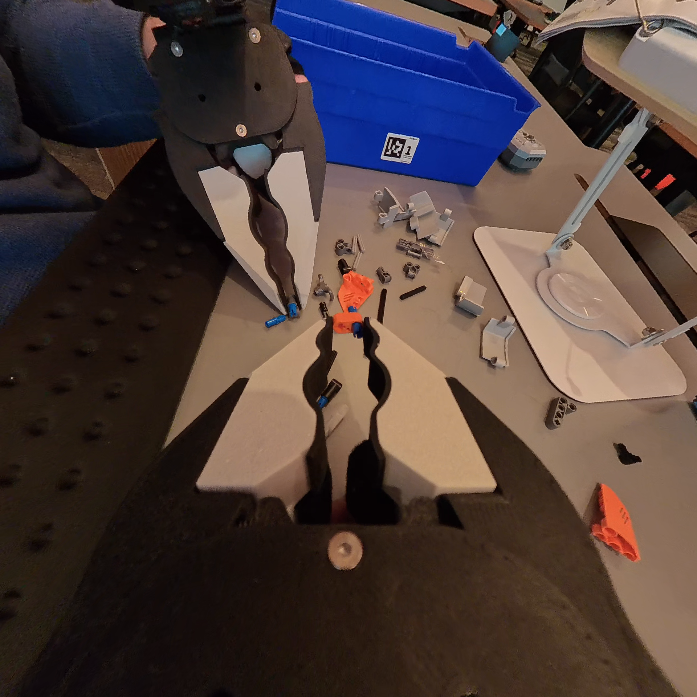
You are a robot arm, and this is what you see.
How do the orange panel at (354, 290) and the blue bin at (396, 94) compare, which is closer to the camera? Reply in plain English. Of the orange panel at (354, 290) and the blue bin at (396, 94), the one in front from the camera's view is the orange panel.
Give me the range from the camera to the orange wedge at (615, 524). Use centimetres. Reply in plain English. The distance between the lens and the orange wedge at (615, 524) is 18.3 centimetres.
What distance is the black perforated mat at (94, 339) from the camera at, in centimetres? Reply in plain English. From where the picture was taken, the black perforated mat at (94, 339) is about 16.6 centimetres away.
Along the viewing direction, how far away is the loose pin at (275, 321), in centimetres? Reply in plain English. From the lens, the loose pin at (275, 321) is about 21.8 centimetres away.
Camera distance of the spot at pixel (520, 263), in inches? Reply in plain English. The estimated depth of the spot at pixel (520, 263) from the camera is 13.1 inches.
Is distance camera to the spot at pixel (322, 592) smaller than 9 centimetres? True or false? true
